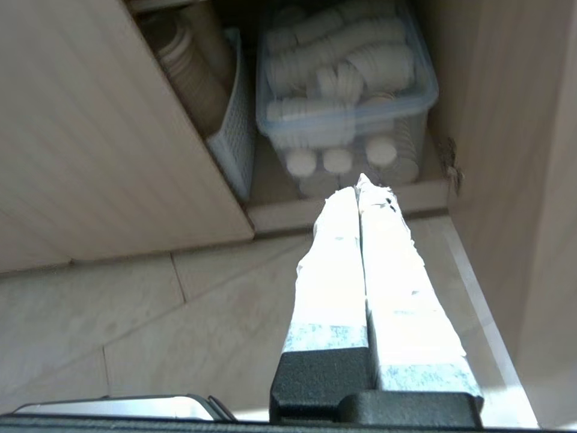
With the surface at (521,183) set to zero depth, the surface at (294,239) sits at 451 mm.
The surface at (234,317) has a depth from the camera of 805 mm.
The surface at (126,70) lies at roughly 501 mm from the camera.
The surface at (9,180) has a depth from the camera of 675 mm.
